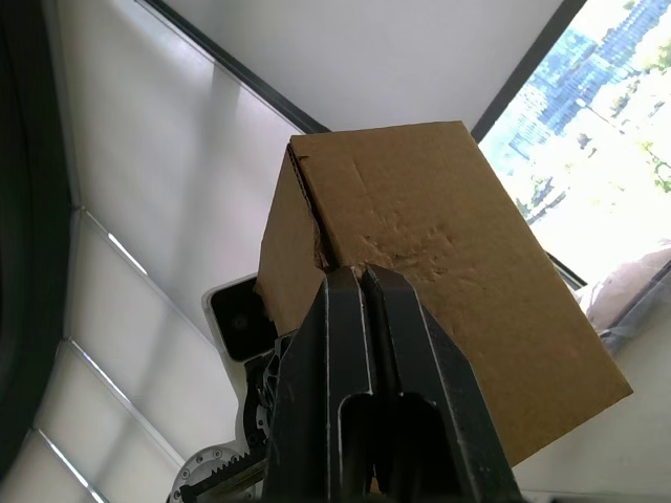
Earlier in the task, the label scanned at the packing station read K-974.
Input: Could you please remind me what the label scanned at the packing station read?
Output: The label scanned at the packing station read K-974.
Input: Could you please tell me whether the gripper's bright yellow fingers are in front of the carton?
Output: The gripper's fingers are in front of the carton, but they are black rather than bright yellow.
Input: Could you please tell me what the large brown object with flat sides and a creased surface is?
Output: It is a cardboard box.
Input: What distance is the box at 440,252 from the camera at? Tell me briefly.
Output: From the viewpoint of this photo, the box at 440,252 is 4.8 inches away.
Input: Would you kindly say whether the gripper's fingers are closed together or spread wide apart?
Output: Closed together
